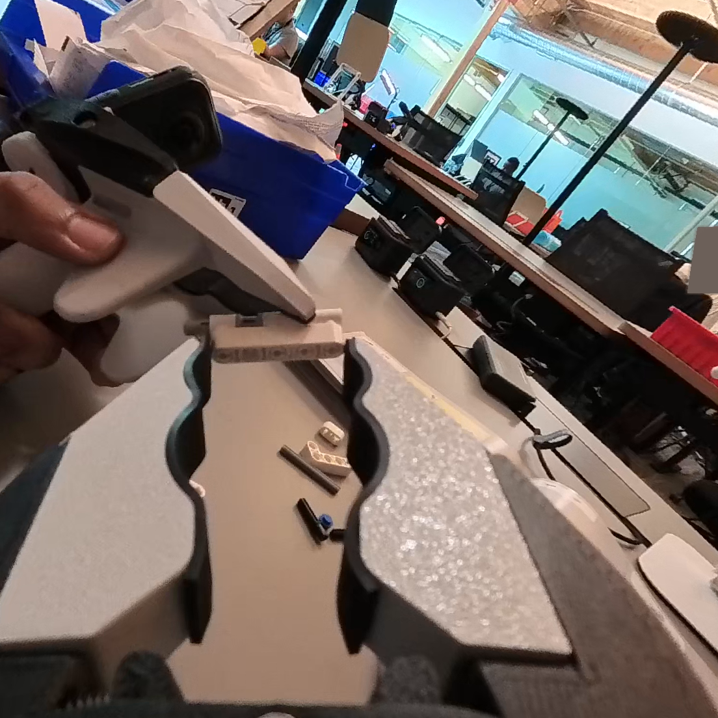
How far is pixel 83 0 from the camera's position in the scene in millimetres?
460

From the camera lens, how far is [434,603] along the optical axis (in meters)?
0.07

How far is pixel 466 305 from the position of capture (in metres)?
3.04

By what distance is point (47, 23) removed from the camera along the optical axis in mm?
423

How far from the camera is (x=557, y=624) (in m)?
0.07

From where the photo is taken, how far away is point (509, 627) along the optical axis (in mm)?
67

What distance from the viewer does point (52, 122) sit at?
0.17m

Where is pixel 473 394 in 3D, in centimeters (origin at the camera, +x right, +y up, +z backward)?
(11.1, -3.9, -56.7)

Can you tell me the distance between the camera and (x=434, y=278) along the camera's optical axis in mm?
697

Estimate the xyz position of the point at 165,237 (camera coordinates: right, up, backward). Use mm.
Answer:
(-62, 38, -159)

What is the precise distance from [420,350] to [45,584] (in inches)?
20.59

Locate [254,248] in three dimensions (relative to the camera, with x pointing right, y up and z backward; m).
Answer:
(-0.033, 0.032, -0.154)

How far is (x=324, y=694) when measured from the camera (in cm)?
18.7
